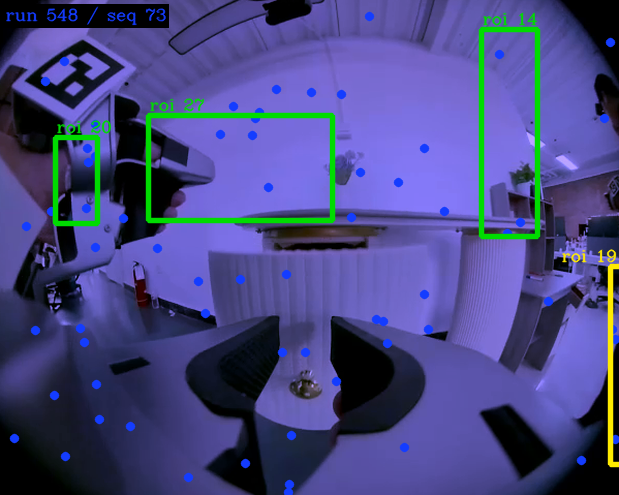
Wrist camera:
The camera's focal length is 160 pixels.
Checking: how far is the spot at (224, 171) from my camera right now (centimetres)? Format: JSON {"result_cm": 96.7}
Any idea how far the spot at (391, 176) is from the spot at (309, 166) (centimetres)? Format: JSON {"result_cm": 48.1}
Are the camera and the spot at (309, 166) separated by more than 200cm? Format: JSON {"result": false}
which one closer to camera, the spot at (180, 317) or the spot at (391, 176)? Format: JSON {"result": "spot at (391, 176)"}
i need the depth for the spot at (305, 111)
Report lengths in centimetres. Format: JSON {"result_cm": 84.1}
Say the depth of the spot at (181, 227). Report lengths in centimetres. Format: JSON {"result_cm": 107.3}
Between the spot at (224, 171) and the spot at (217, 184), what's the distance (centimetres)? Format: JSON {"result_cm": 11.2}
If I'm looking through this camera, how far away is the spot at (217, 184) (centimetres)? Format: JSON {"result_cm": 98.4}
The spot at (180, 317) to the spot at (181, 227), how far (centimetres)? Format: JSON {"result_cm": 81.4}
